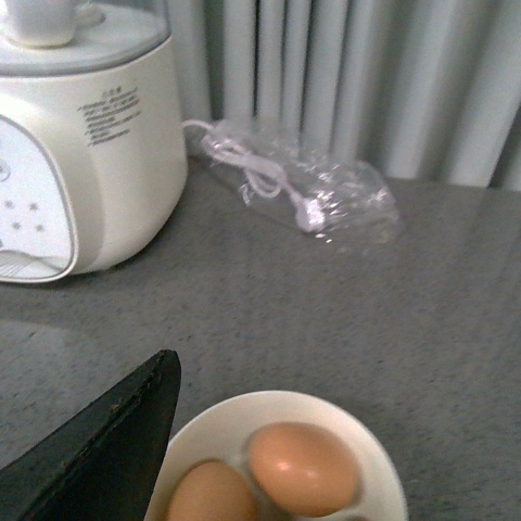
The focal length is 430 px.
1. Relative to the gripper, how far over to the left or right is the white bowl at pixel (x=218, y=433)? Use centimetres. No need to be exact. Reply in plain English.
The lateral offset of the white bowl at pixel (x=218, y=433) from the gripper fingertips is 6 cm to the left.
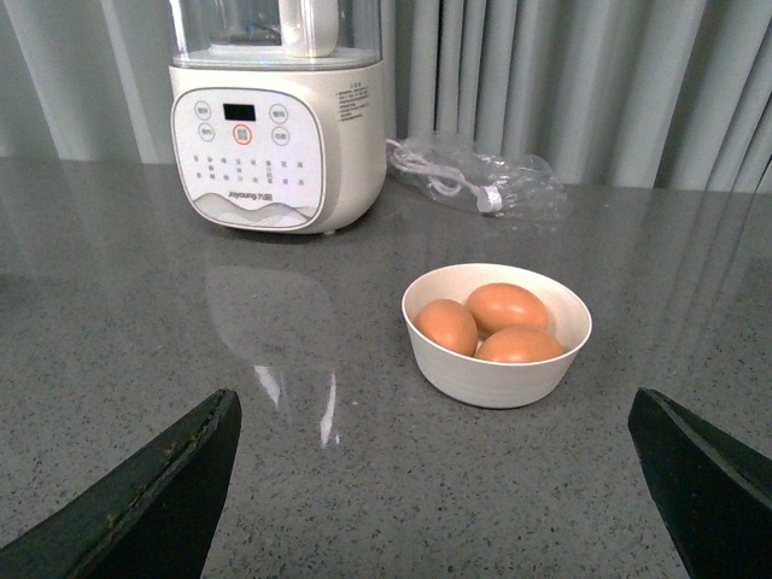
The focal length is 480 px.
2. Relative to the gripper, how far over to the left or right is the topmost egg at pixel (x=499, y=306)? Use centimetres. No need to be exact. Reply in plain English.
The lateral offset of the topmost egg at pixel (x=499, y=306) from the gripper fingertips is 7 cm to the right.
